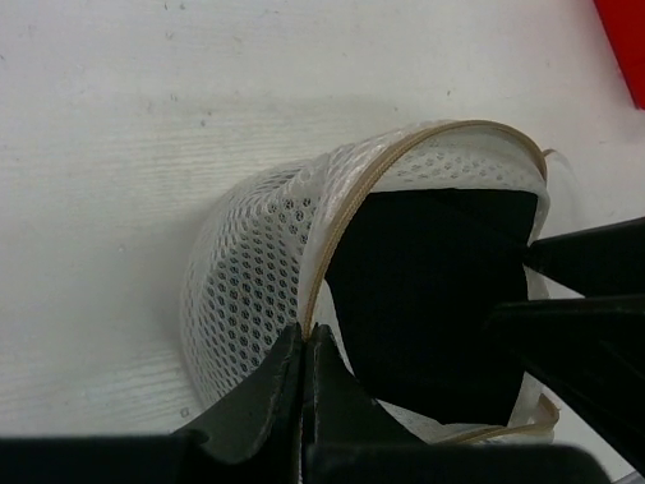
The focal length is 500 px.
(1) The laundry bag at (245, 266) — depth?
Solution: 18.1cm
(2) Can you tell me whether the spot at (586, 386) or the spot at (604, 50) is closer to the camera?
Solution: the spot at (586, 386)
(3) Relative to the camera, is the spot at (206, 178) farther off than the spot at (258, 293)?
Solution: yes
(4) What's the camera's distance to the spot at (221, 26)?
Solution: 25.7cm
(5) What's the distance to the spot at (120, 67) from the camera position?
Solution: 23.7cm
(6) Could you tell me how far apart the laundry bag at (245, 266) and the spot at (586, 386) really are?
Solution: 11.9cm
